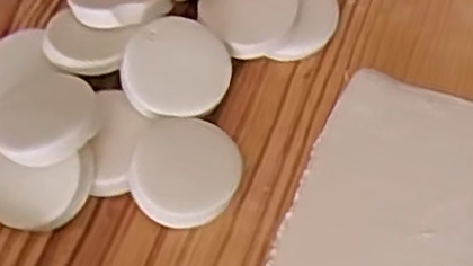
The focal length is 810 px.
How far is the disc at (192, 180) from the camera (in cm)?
55.8
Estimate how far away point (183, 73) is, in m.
0.57
